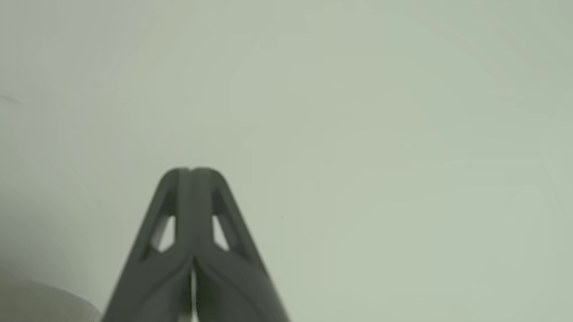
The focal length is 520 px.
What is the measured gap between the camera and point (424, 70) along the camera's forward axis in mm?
484

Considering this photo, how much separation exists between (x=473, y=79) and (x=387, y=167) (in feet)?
0.374

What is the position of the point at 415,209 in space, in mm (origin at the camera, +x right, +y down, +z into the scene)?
(131, 49, 563)

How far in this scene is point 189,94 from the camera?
486 millimetres

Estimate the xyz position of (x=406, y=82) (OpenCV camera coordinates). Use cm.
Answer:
(10.7, -7.2, 48.8)

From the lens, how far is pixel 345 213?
56.2 centimetres

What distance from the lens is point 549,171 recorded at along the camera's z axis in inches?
21.39

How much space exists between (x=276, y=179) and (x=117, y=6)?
0.232m

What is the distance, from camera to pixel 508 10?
18.07 inches

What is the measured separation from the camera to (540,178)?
0.548m

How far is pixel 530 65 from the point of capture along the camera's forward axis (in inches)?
19.13

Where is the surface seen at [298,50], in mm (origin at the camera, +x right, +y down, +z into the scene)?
(10, -100, 468)

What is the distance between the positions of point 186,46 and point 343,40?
14.0 cm

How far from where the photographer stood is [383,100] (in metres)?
0.496

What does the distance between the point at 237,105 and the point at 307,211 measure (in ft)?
0.468

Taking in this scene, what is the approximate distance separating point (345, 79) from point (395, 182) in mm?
125

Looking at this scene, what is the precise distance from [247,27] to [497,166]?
28.1cm

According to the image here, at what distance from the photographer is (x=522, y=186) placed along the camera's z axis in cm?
55.3
